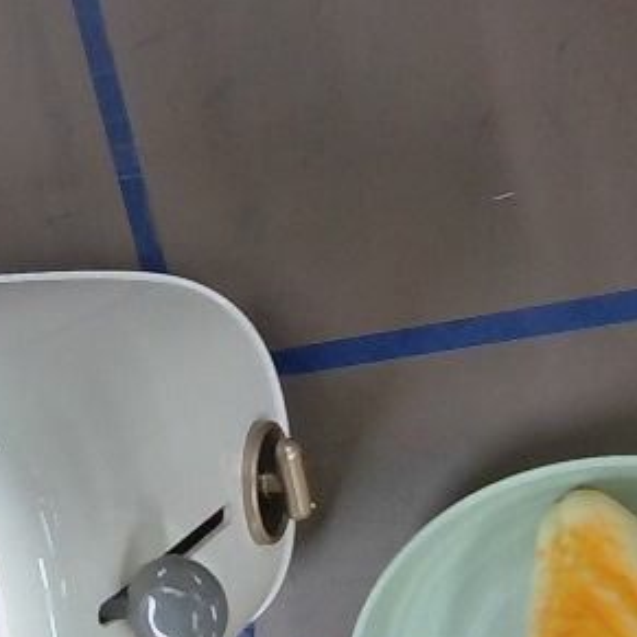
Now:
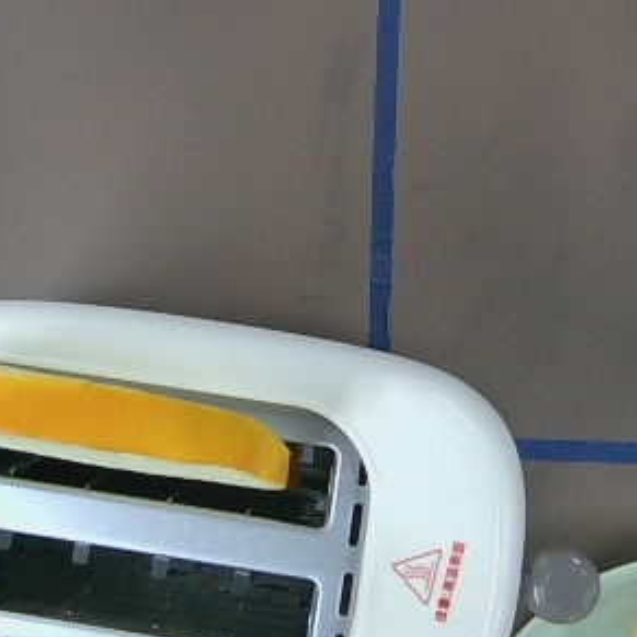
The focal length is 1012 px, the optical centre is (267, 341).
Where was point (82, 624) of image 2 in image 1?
out of view
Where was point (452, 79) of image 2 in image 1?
out of view
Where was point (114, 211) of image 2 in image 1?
out of view
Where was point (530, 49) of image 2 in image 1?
out of view
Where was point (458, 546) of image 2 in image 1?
out of view
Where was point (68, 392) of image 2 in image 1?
out of view
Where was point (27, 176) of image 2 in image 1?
out of view
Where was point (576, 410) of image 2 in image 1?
[408, 286]
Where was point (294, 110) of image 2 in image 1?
out of view
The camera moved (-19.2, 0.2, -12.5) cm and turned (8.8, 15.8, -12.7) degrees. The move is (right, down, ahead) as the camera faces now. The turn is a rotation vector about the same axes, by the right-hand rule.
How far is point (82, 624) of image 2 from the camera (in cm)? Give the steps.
Same point in image 1: out of view, so can't triangulate
Depth by eye ≈ 32.5 cm
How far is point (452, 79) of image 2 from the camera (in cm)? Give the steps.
Same point in image 1: out of view, so can't triangulate
Depth by eye ≈ 46.4 cm
